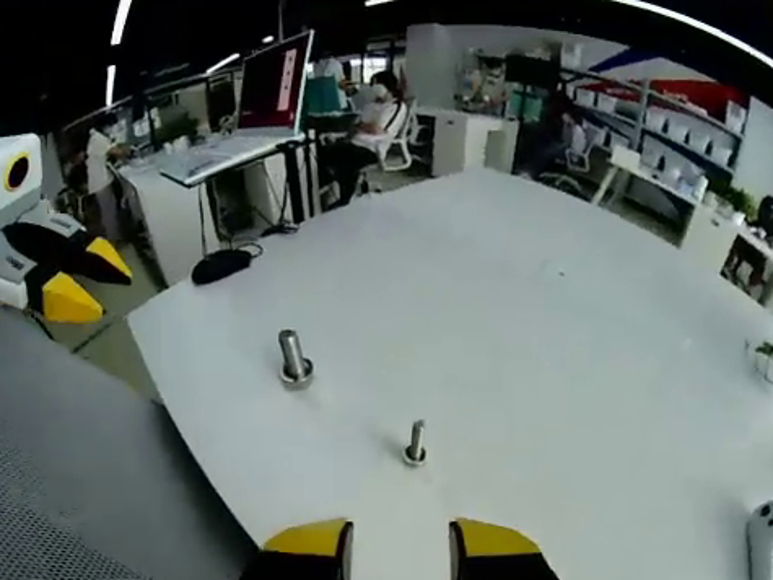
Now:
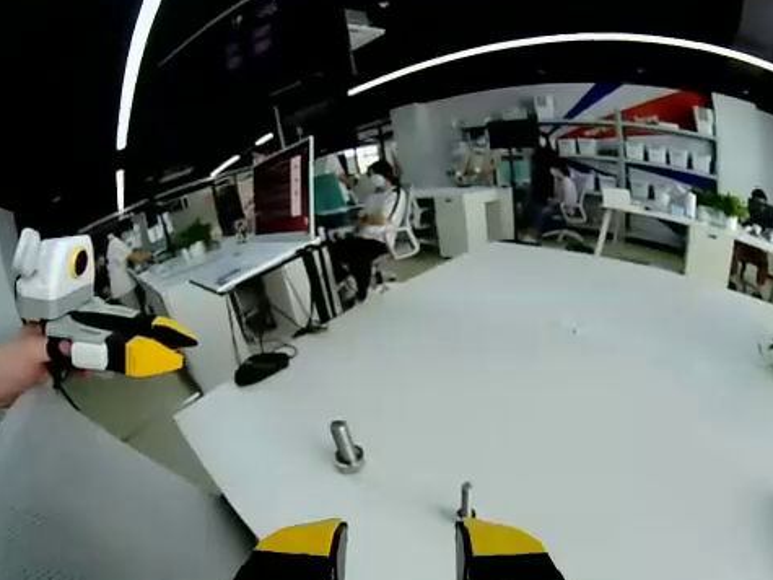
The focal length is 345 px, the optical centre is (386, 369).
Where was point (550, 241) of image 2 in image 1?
[547, 183]
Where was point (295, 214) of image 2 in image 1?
[281, 108]
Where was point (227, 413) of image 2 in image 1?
[178, 313]
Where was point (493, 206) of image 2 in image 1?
[496, 135]
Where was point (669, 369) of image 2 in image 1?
[652, 340]
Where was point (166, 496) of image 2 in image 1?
[105, 406]
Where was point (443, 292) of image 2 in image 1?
[427, 208]
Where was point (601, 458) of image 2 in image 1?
[567, 418]
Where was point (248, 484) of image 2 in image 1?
[190, 394]
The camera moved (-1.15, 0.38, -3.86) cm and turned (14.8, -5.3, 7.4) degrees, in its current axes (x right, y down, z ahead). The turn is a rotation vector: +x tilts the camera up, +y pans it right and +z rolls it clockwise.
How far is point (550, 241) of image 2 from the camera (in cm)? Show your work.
In image 1: (547, 183)
Lens distortion: too large to triangulate
Depth by eye ~ 386.6 cm
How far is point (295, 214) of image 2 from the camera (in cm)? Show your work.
In image 1: (281, 108)
Lens distortion: too large to triangulate
Depth by eye ~ 74.2 cm
